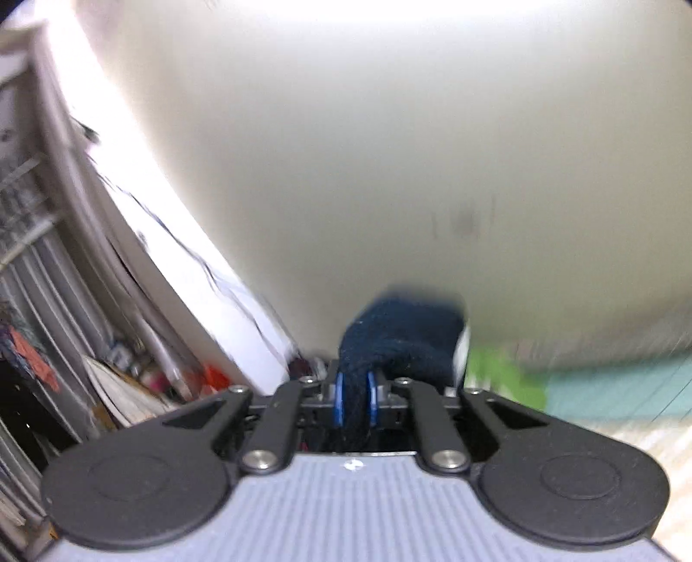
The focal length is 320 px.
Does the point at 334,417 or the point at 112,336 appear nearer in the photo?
the point at 334,417

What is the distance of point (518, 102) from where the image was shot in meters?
0.196

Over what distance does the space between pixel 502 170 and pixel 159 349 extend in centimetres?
121.9

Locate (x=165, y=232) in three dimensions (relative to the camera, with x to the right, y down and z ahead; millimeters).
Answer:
(-482, -148, 696)

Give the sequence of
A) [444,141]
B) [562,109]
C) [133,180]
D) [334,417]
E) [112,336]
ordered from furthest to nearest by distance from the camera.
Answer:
[112,336] → [133,180] → [444,141] → [562,109] → [334,417]

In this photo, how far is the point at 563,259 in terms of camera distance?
0.257 meters

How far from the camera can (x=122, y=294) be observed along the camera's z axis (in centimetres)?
96.4

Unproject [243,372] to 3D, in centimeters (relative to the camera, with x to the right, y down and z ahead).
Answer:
(-29.4, 21.2, 78.1)

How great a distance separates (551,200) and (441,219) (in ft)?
0.392

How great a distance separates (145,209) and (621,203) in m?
0.907

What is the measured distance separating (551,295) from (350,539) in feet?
1.068

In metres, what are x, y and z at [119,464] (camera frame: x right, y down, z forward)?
(-0.048, 0.035, 0.044)

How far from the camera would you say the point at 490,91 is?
0.206 m

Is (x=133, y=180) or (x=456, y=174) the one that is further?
(x=133, y=180)

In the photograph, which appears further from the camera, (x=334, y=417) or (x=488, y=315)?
(x=488, y=315)

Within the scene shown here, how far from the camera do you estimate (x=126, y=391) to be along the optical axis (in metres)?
0.631

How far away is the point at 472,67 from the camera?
0.201 meters

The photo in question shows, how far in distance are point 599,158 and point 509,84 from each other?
93mm

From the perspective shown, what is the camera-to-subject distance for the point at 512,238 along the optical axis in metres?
0.281

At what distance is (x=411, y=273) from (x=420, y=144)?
0.542 feet

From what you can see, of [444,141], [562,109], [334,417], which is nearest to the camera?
[334,417]

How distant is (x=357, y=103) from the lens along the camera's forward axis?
0.949ft

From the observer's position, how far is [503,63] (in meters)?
0.183
